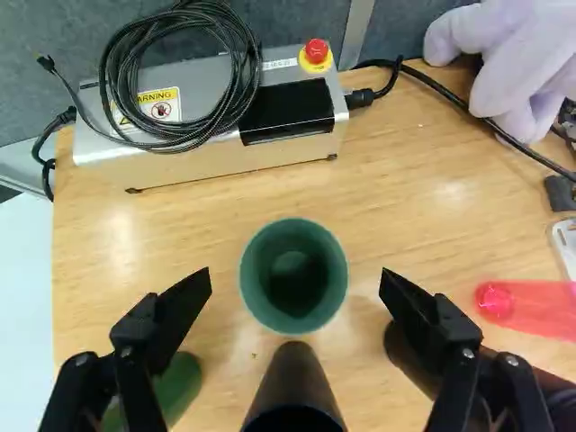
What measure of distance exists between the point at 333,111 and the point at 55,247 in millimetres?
479

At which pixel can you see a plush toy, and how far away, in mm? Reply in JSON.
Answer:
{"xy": [513, 64], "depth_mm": 278}

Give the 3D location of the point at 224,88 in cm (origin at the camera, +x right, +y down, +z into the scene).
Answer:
(-9.2, -17.7, 27.8)

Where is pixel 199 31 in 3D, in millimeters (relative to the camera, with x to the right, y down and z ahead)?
(-151, -304, 331)

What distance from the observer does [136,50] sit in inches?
11.03

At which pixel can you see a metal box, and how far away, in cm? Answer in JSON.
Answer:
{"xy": [207, 153], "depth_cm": 29.2}

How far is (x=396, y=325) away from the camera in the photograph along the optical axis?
300 mm

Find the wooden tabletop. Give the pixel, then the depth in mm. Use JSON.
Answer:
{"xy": [180, 217], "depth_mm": 353}

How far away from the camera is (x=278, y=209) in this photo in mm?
357

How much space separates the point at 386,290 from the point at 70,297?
17.72 inches

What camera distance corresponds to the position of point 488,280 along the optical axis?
334 mm

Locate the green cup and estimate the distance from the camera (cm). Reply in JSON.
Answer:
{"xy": [293, 275], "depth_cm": 32.4}

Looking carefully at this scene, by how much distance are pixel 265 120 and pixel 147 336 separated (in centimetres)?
25.3

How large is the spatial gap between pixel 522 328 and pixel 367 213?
0.249 metres

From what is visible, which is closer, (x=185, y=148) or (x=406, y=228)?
(x=185, y=148)

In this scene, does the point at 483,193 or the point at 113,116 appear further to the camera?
the point at 483,193

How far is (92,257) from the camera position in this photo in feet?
1.107

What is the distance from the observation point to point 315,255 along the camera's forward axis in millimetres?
298

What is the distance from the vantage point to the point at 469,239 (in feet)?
1.140

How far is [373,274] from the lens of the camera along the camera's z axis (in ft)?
1.099

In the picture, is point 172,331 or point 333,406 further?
point 333,406
